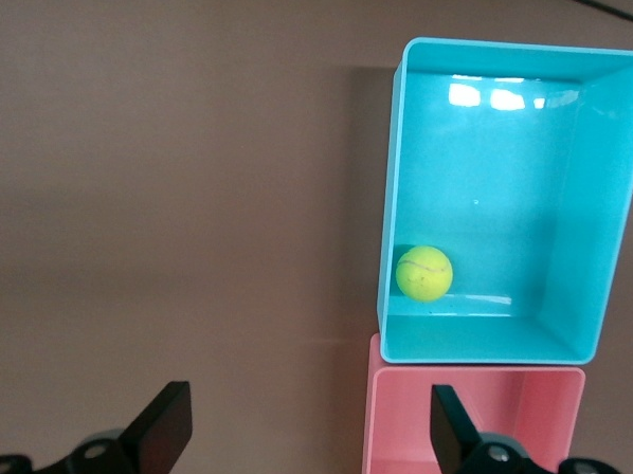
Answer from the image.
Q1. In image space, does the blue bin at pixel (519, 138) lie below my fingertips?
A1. no

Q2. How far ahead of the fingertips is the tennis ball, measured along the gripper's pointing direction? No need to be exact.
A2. 29 cm

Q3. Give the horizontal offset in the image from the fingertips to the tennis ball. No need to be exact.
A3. 11 cm to the right

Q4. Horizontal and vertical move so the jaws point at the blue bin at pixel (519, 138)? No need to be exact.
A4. 22 cm to the right, 15 cm up

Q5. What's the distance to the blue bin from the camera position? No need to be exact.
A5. 48 cm

